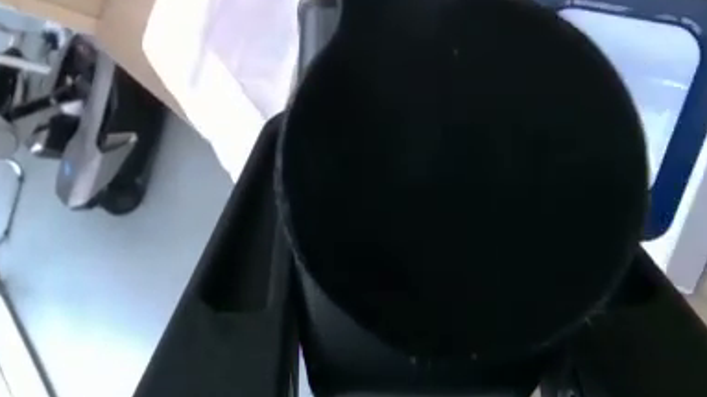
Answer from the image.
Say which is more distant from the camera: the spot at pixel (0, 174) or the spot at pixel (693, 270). the spot at pixel (0, 174)
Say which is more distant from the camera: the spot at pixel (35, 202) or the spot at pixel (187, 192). the spot at pixel (35, 202)
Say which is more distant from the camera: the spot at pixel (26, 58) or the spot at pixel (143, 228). the spot at pixel (26, 58)
